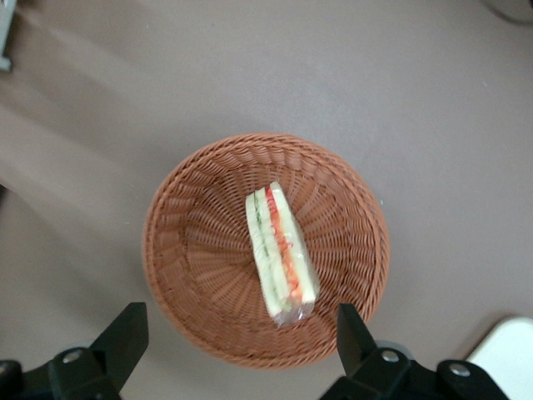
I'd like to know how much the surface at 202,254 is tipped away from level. about 1°
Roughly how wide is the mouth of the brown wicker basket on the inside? about 10.7 inches
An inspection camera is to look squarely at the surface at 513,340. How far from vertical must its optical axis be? about 2°
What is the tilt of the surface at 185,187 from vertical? about 31°
